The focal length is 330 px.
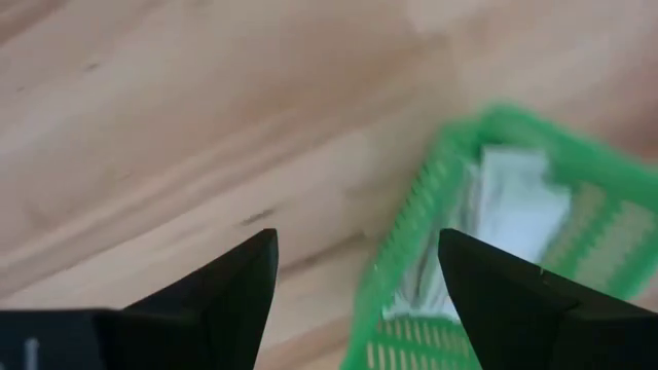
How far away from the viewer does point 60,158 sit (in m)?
0.173

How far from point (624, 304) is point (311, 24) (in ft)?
0.489

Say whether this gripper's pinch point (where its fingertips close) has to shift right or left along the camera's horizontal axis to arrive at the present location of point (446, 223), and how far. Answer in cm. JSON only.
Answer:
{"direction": "right", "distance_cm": 5.1}

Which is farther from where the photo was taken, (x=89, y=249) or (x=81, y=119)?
(x=89, y=249)

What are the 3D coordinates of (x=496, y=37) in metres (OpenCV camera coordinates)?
(0.080, -0.073, 0.160)

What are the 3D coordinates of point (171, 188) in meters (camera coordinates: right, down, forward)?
(-0.089, 0.000, 0.184)

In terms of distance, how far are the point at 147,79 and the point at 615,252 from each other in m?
0.243

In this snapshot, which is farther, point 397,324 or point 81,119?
point 397,324

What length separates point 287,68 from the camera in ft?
0.529

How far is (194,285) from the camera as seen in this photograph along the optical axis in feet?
0.220

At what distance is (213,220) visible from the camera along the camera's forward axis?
193 mm

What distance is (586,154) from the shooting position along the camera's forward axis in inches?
5.21

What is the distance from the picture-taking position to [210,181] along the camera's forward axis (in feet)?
0.601

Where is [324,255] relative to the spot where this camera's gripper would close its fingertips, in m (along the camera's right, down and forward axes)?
(-0.015, 0.022, 0.095)

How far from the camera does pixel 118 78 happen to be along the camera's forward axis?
16.0cm

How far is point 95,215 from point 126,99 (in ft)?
0.235

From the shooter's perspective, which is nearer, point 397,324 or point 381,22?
point 381,22

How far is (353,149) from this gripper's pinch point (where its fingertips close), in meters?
0.081

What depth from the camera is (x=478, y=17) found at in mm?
156

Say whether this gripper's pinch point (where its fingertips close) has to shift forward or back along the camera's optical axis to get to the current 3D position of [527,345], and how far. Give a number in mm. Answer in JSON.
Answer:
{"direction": "back", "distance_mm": 43}

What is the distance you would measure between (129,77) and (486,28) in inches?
6.85

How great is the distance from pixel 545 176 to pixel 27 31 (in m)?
0.264

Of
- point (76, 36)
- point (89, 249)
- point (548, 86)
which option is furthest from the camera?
point (89, 249)

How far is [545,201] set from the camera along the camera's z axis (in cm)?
17.8

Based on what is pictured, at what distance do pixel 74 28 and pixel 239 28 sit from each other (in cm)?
7.5

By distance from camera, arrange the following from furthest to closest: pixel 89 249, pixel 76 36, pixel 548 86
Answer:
pixel 89 249 → pixel 548 86 → pixel 76 36

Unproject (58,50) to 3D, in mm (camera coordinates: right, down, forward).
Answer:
(-128, -64, 153)
